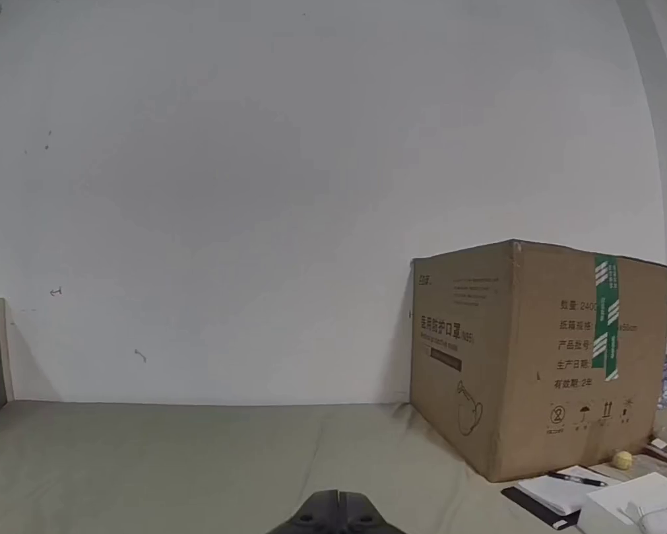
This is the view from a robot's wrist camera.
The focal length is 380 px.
sensor-to-surface at [182, 206] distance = 1.177 m
the surface at [131, 257]–the surface at [163, 79] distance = 0.657 m
the surface at [163, 79] observed depth = 1.192 m
depth of the surface at [131, 257] = 1.145 m
straight-line distance the surface at [182, 206] to the surface at [35, 181] = 0.625 m
the surface at [59, 448] vs the surface at [445, 162] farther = The surface at [445, 162]
